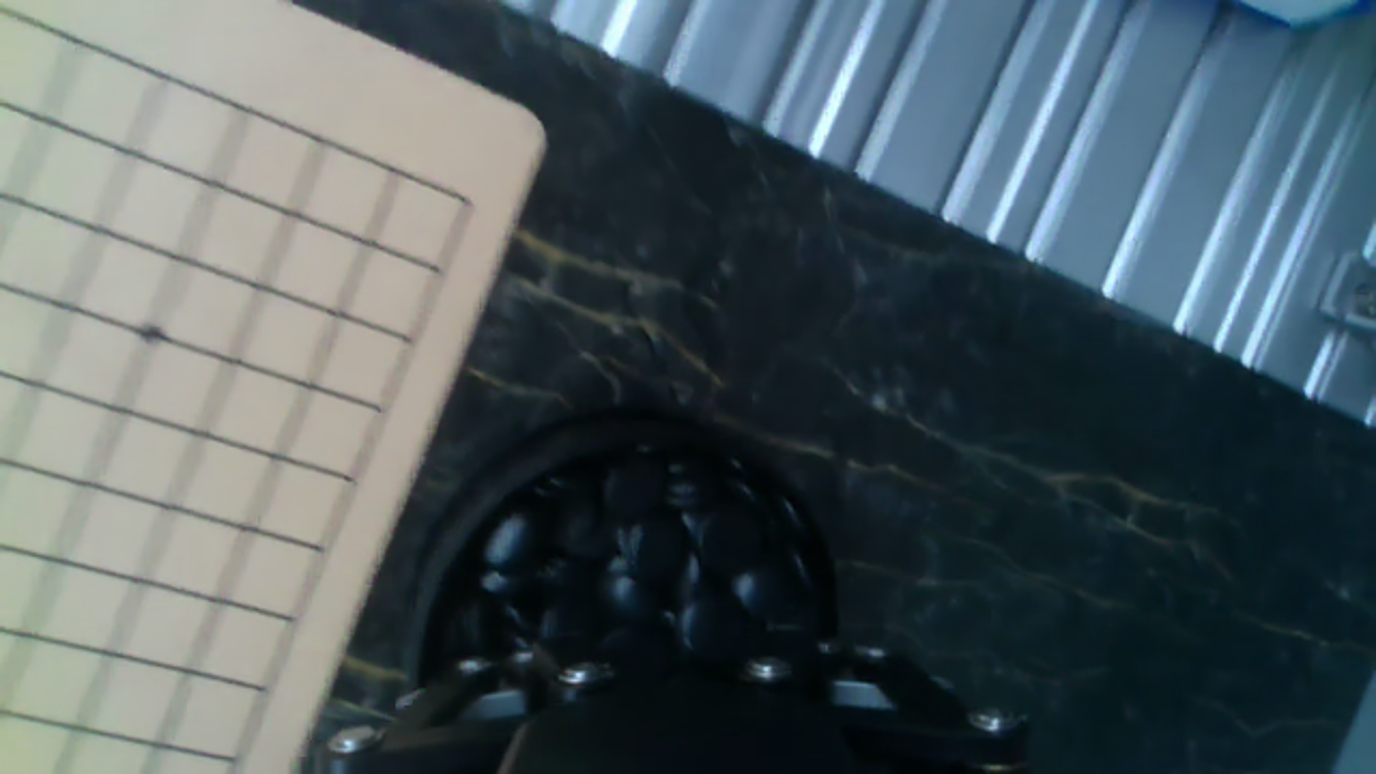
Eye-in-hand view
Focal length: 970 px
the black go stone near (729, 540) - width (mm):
20
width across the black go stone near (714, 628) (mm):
23
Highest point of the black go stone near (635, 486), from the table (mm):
43
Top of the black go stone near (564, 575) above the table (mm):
38
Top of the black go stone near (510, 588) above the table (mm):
41
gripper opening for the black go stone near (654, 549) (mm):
19
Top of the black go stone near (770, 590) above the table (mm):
49
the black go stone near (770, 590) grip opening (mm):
19
